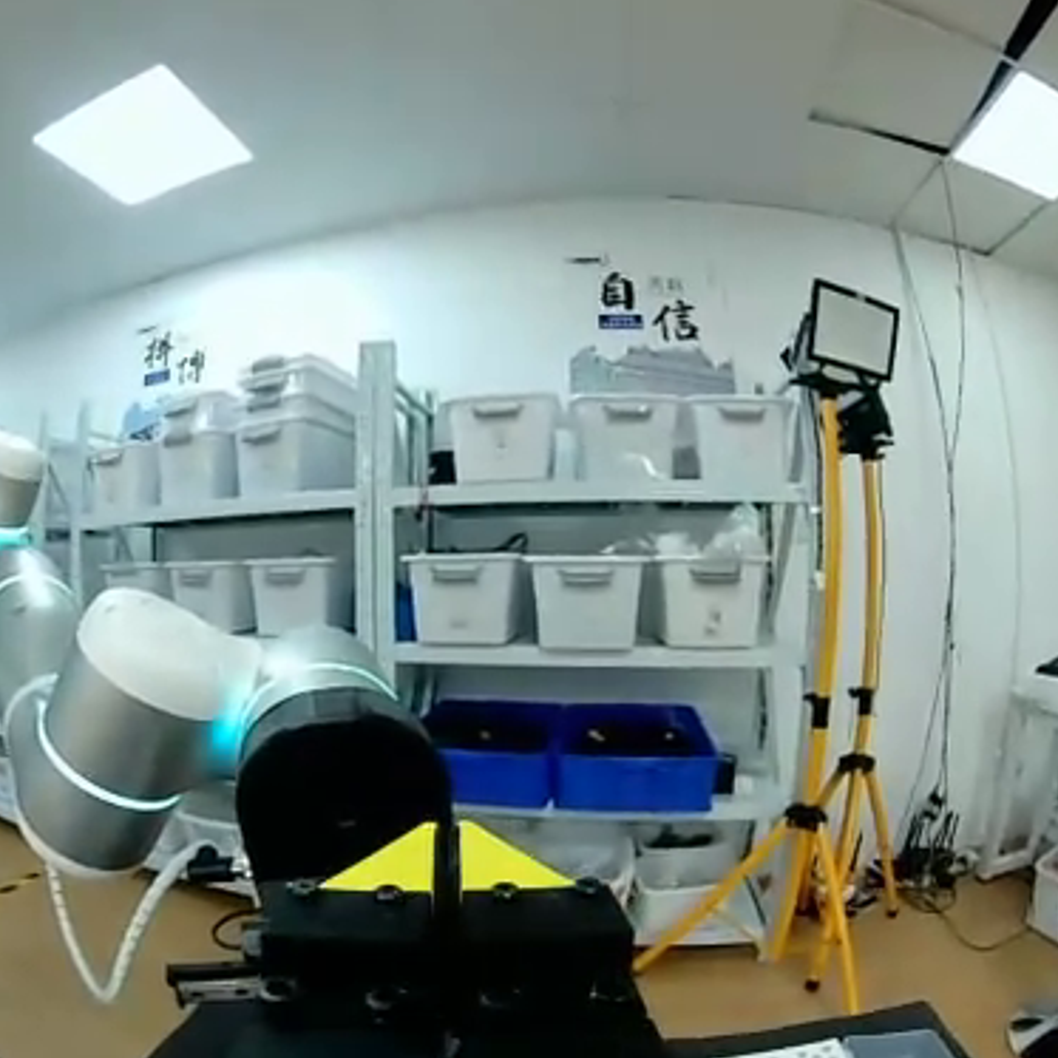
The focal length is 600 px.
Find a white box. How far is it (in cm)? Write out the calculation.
Location: (588, 594)
Edge pixels: (537, 602), (639, 602)
Apparent size = 639 − 537 = 102 px
Real size ≈ 24.7 cm
Distance = focal length × real size / apparent size = 600 × 24.7 / 102 = 145.3 cm
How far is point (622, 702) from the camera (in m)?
1.999
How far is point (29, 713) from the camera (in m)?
0.299
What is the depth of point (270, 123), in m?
1.404
